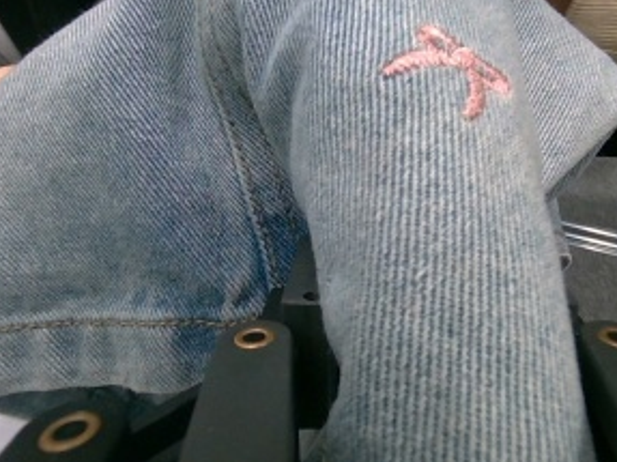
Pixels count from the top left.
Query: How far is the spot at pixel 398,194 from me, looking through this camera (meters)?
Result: 0.067 meters
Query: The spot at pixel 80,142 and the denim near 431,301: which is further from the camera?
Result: The spot at pixel 80,142
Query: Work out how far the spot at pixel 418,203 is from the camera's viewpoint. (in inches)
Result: 2.6 inches
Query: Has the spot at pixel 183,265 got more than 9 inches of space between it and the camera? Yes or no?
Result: No
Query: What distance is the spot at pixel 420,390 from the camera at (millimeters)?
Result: 61 millimeters
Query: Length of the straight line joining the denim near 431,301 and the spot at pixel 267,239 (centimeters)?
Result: 5.7 centimeters
